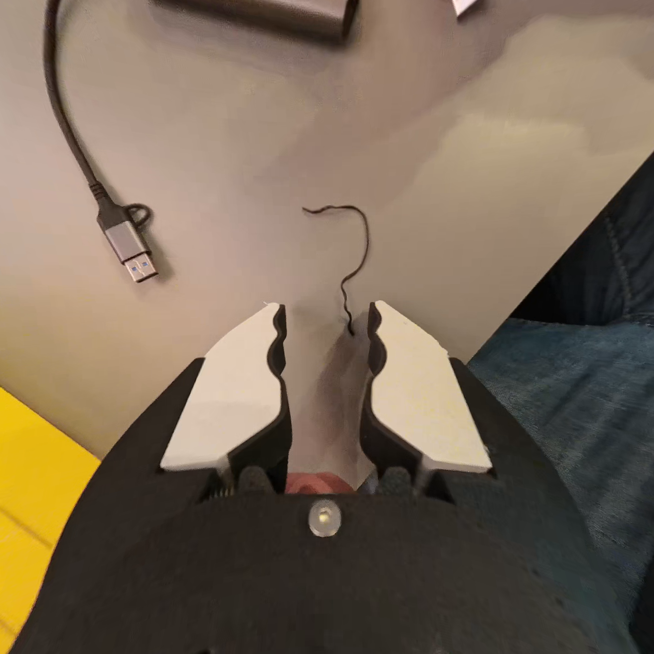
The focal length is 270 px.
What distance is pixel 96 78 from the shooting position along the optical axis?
0.147 meters

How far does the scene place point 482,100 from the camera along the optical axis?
5.09 inches

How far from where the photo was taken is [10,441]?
156mm

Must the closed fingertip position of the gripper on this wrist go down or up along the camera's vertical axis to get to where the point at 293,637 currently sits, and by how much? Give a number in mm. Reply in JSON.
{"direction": "down", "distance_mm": 52}

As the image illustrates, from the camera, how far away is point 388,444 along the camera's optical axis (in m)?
0.067

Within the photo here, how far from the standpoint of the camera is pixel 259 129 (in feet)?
0.467

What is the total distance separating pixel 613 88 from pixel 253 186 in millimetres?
172

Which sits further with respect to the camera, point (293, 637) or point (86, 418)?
point (86, 418)

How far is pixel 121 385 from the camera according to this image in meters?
0.172

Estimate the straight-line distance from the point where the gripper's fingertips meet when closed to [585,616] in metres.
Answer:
0.121

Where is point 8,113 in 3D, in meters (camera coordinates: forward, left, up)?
(0.155, 0.180, 0.121)

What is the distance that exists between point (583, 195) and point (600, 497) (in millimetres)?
174

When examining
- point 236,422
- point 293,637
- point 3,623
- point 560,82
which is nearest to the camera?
point 293,637

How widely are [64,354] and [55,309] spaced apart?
0.028 m

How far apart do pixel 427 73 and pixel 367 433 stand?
16.4 cm

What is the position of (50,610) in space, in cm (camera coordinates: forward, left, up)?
(4.2, 4.2, -4.4)

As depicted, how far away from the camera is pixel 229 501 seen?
5.1cm

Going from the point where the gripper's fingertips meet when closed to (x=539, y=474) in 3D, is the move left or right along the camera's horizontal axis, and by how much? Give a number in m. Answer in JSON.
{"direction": "right", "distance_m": 0.045}

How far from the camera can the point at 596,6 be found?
0.391 ft

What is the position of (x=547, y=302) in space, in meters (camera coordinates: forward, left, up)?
(0.287, -0.230, 0.025)

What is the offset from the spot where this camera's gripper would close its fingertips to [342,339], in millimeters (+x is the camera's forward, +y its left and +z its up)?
(10, -8, -17)

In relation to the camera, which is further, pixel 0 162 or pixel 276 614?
pixel 0 162

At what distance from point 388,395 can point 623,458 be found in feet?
0.632

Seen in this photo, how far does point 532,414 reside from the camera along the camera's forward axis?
18.9cm

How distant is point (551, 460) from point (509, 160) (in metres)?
0.182

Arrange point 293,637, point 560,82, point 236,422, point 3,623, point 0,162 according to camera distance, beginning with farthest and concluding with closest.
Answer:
1. point 0,162
2. point 560,82
3. point 3,623
4. point 236,422
5. point 293,637

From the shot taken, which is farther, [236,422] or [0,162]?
[0,162]
